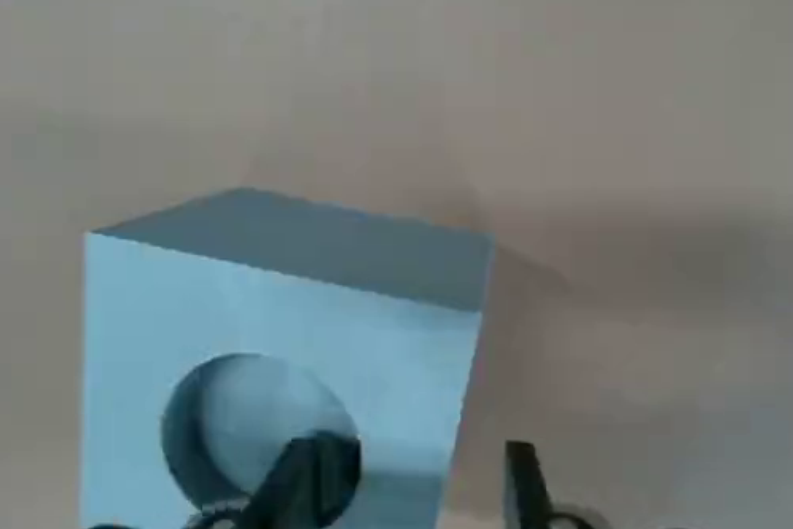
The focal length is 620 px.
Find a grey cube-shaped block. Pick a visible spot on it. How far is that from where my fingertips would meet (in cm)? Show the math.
Where the fingertips would meet: pixel (414, 470), depth: about 15.6 cm
Grey cube-shaped block: pixel (255, 316), depth: about 13.8 cm
Forward = object depth - fingertip depth = 13.8 - 15.6 = -1.8 cm
Right of the fingertips: about -3.5 cm
Down from the fingertips: about -4.0 cm
Total distance = sqrt(forward^2 + right^2 + down^2) = sqrt((-1.8)^2 + (-3.5)^2 + (-4.0)^2) = 5.6 cm
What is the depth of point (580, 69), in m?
0.19
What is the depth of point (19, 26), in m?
0.21
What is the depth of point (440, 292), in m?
0.14
